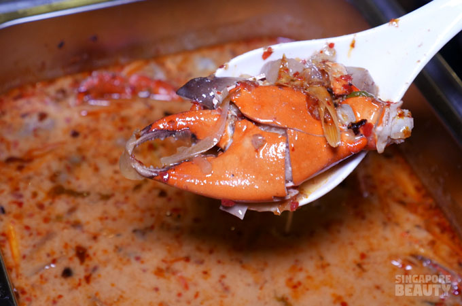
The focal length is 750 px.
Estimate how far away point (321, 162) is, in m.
0.305
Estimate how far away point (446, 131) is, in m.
0.379
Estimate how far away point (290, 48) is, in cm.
34.2
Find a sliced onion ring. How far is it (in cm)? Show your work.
Position in the image: (202, 142)
Edge pixels: (164, 164), (229, 106)
Span in the image = √((229 - 164)² + (164 - 106)²) = 87 px
Real span ≈ 3.5 cm
Distance = focal length × real span / span in the image = 750 × 3.5 / 87 = 30.2 cm
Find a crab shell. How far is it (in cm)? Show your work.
Position in the image: (265, 142)
Edge pixels: (121, 162), (410, 122)
Span in the image = √((410 - 121)² + (162 - 122)²) = 292 px
Real span ≈ 11.6 cm
Distance = focal length × real span / span in the image = 750 × 11.6 / 292 = 29.8 cm
